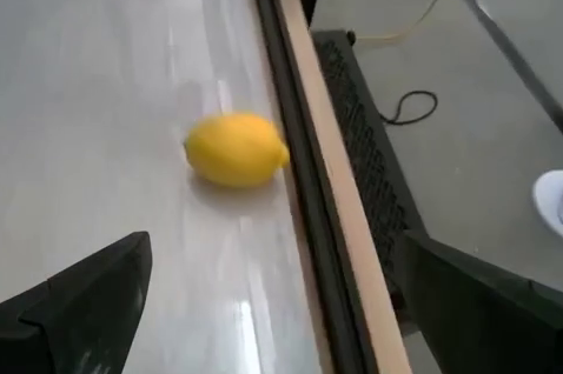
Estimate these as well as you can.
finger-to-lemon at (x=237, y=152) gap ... 14 centimeters.
